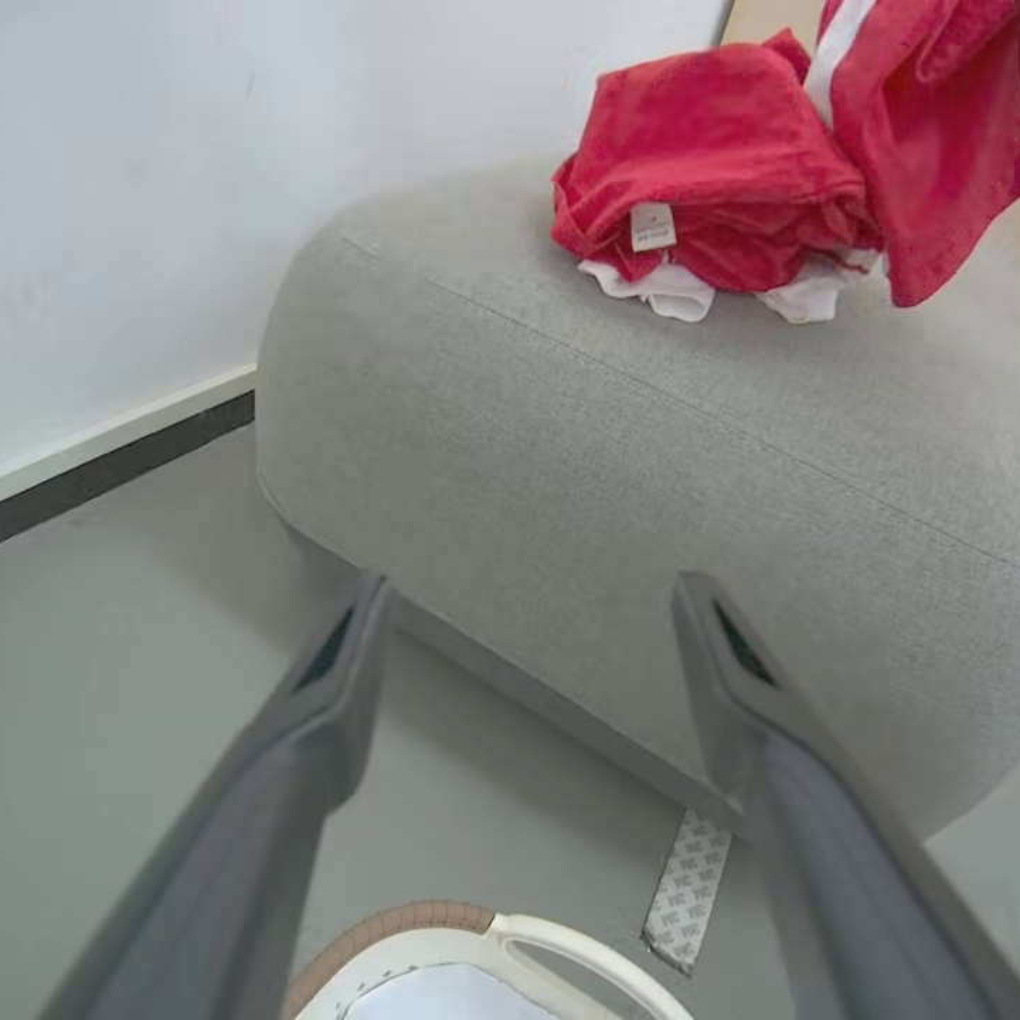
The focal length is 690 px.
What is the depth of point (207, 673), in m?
0.542
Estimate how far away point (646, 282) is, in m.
0.404
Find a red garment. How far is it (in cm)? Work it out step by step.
Location: (707, 143)
Opposite edges: (556, 212), (836, 146)
Size in pixels = √((836 − 556)² + (212 − 146)²) = 288 px
Physical size ≈ 15.2 cm
Depth = focal length × physical size ÷ size in pixels = 690 × 15.2 ÷ 288 = 36.4 cm
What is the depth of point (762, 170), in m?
0.345
